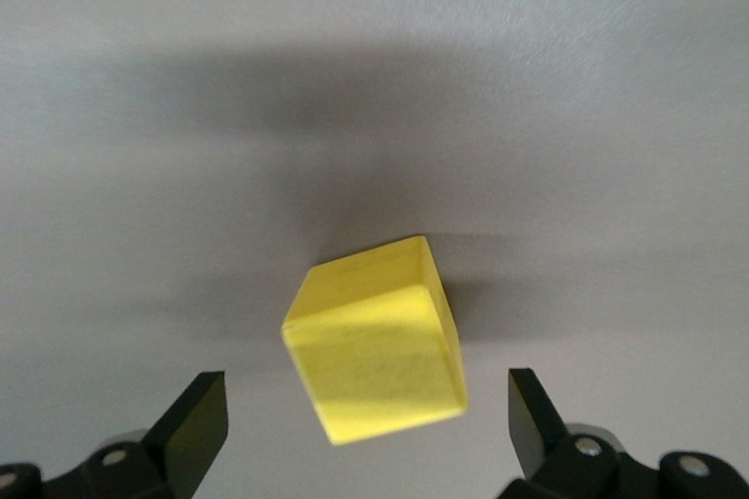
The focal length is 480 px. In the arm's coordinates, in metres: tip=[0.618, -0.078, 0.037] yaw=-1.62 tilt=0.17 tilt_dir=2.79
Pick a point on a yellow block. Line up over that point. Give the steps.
Yellow block: at (378, 357)
Where the gripper would land: (367, 378)
Offset right in the picture: about 0.004 m
Offset up in the picture: about 0.012 m
Picture right, in the arm's axes = (cos(yaw), sin(yaw)) = (cos(-1.62), sin(-1.62)) = (-0.049, -0.999)
Picture up, in the arm's axes = (-sin(yaw), cos(yaw)) = (0.999, -0.049)
Move = offset right * picture right + offset up * picture up = 0.004 * (-0.049, -0.999) + 0.012 * (0.999, -0.049) = (0.012, -0.005) m
Goal = tip + move = (0.618, -0.078) + (0.012, -0.005) = (0.630, -0.083) m
Length of the move = sqrt(0.012^2 + (-0.005)^2) = 0.013 m
Already lined up (within 0.02 m)? 0.013 < 0.02, so yes
